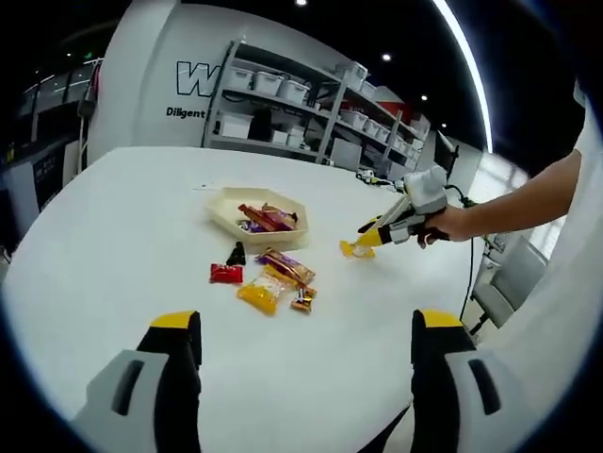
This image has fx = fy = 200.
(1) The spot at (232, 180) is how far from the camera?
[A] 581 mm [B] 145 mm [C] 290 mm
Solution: [A]
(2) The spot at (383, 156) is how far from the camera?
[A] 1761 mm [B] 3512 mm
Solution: [B]
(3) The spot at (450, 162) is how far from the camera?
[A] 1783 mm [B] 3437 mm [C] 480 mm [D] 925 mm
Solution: [A]
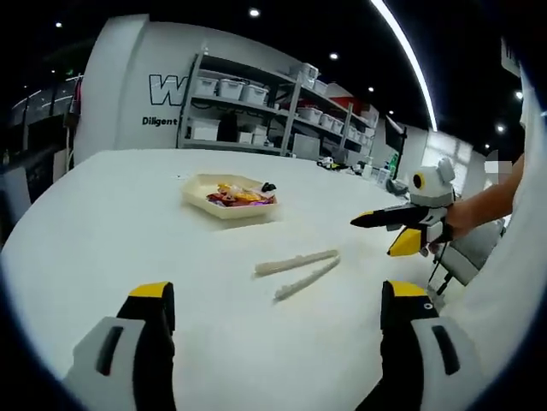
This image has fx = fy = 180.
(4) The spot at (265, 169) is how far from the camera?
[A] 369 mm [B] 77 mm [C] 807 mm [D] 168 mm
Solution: [C]
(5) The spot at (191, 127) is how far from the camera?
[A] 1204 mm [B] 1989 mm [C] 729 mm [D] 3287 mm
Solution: [B]
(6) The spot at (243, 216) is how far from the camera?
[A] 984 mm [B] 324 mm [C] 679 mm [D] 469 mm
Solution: [B]
